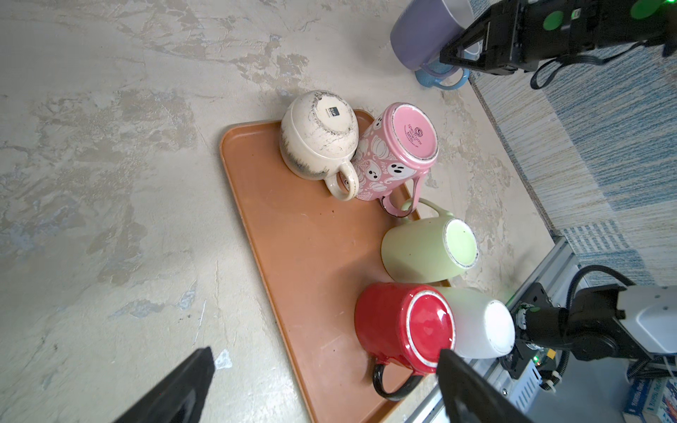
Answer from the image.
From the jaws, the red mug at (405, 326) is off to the right as seen in the photo.
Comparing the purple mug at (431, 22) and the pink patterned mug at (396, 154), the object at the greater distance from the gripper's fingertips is the purple mug.
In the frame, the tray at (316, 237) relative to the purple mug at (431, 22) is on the left.
